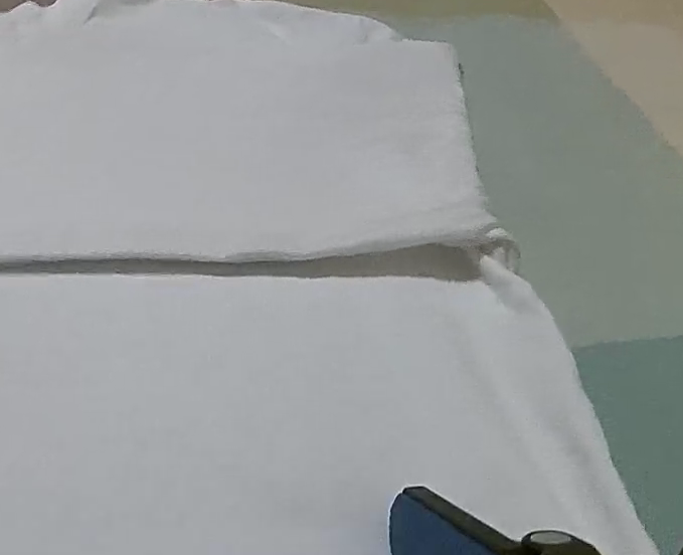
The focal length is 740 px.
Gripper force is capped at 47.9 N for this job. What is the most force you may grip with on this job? 47.9 N
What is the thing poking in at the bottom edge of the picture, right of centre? A blue and black gripper finger
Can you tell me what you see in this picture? A piece of white fabric, partly folded, lies on a surface with green and beige patches, with part of a blue and black gripper at the bottom.
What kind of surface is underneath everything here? It is a flat surface with large patches of muted green, teal and beige.
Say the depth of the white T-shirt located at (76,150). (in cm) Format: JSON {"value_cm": 24.3}
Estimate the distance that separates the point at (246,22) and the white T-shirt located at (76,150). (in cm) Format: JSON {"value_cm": 12.4}
